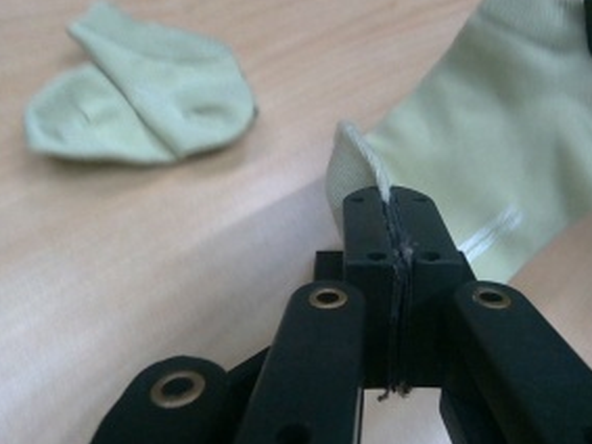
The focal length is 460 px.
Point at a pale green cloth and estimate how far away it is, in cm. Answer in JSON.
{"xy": [147, 107], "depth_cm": 20.4}
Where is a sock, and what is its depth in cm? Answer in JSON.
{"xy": [536, 132], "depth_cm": 15.1}
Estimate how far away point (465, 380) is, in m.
0.073
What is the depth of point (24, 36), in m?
0.225
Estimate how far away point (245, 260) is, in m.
0.181
